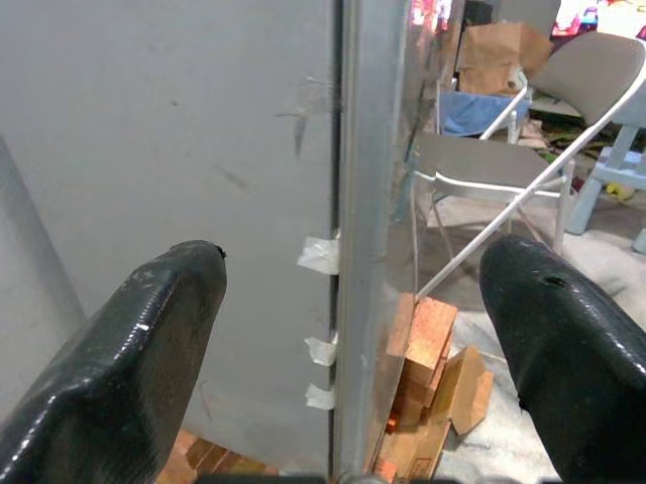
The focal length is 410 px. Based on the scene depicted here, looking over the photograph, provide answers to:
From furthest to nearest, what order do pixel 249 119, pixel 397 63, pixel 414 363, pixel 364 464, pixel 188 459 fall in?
pixel 414 363 > pixel 188 459 > pixel 364 464 > pixel 249 119 > pixel 397 63

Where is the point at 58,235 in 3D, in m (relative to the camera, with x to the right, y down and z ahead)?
(-0.324, -0.010, 0.488)

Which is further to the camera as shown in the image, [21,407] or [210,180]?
[210,180]

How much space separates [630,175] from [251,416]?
57.25 inches

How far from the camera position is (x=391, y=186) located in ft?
0.950

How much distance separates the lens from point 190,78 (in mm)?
293

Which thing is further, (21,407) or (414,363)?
(414,363)

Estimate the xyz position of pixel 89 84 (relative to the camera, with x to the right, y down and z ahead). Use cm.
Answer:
(-19.8, -13.3, 33.7)

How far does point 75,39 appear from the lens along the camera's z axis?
0.318 meters

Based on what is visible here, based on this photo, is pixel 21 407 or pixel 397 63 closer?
pixel 21 407

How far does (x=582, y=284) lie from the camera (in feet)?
0.235

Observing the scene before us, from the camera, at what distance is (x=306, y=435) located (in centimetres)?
50.7

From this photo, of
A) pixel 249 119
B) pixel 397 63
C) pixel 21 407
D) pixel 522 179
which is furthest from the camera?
pixel 522 179

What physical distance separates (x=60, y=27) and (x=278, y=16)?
198 millimetres

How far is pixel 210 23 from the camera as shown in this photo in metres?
0.264

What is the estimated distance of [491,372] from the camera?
995 mm

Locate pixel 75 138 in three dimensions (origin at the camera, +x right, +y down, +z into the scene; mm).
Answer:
(-237, -99, 381)

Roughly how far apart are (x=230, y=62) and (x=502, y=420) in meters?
0.920

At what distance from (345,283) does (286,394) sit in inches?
7.89

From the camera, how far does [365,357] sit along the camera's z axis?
395mm

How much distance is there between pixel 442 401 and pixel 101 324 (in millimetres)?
907

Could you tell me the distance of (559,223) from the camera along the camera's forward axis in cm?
100.5

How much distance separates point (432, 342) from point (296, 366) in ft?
1.567
